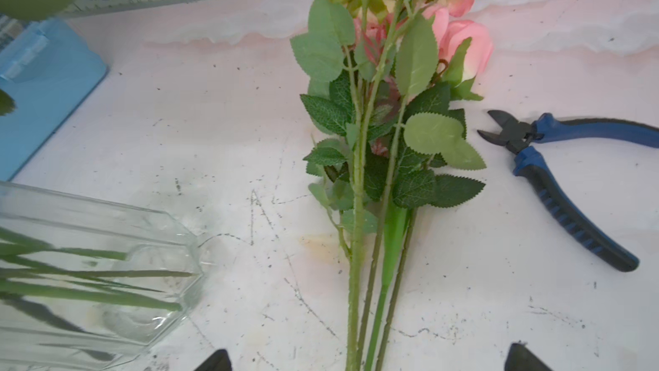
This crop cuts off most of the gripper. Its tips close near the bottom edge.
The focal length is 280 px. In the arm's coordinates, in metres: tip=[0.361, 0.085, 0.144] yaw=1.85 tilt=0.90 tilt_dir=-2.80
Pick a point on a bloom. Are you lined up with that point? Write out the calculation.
Bloom: pixel (462, 30)
Going straight down, the gripper lands at: (380, 353)
Gap right in the image ≈ 0.076 m
Gap up in the image ≈ 0.234 m
Image right, in the arm's axes = (cos(yaw), sin(yaw)) = (cos(1.85), sin(1.85)) = (-0.276, 0.961)
Image up, in the arm's axes = (-sin(yaw), cos(yaw)) = (-0.961, -0.276)
Move = gap right × image right + gap up × image up = 0.076 × (-0.276, 0.961) + 0.234 × (-0.961, -0.276) = (-0.246, 0.008) m
Goal = tip + move = (0.361, 0.085) + (-0.246, 0.008) = (0.115, 0.093) m
Length of the move = √((-0.246)² + 0.008²) = 0.246 m
Lined up (within 0.02 m)? 0.246 ≥ 0.02, so no
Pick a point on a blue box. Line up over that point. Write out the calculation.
Blue box: pixel (36, 59)
Going straight down, the gripper lands at: (380, 353)
Gap right in the image ≈ -0.335 m
Gap up in the image ≈ 0.241 m
Image right, in the arm's axes = (cos(yaw), sin(yaw)) = (cos(1.85), sin(1.85)) = (-0.276, 0.961)
Image up, in the arm's axes = (-sin(yaw), cos(yaw)) = (-0.961, -0.276)
Move = gap right × image right + gap up × image up = -0.335 × (-0.276, 0.961) + 0.241 × (-0.961, -0.276) = (-0.139, -0.388) m
Goal = tip + move = (0.361, 0.085) + (-0.139, -0.388) = (0.222, -0.303) m
Length of the move = √((-0.139)² + (-0.388)²) = 0.412 m
Lined up before moving (within 0.02 m)? 0.412 ≥ 0.02, so no
